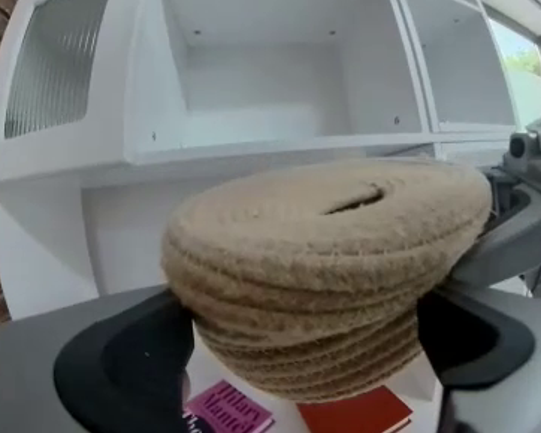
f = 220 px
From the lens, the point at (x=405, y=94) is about 28cm away.
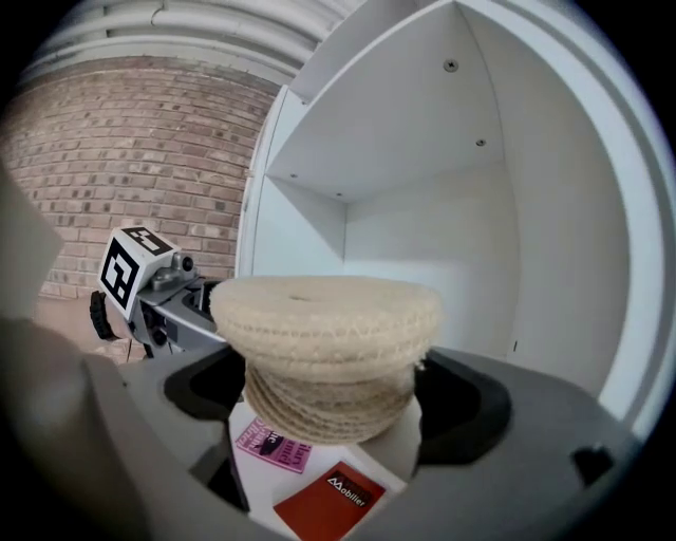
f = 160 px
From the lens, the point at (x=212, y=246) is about 57cm away.
